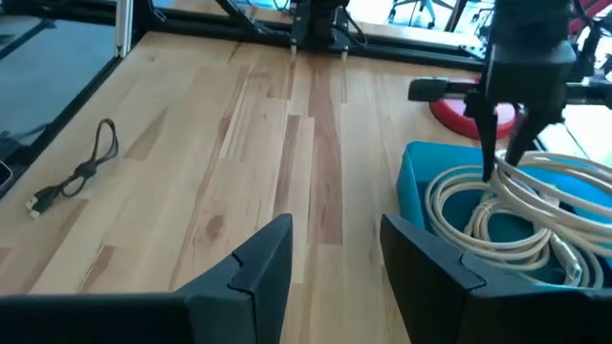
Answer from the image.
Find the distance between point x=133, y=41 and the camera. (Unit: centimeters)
61.1 centimeters
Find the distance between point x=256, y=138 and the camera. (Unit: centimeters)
47.4 centimeters
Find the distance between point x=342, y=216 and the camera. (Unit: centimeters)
39.8 centimeters
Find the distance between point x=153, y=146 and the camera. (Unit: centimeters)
44.0 centimeters
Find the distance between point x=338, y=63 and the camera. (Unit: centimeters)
64.0 centimeters
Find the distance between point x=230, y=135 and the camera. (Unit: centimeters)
47.2 centimeters
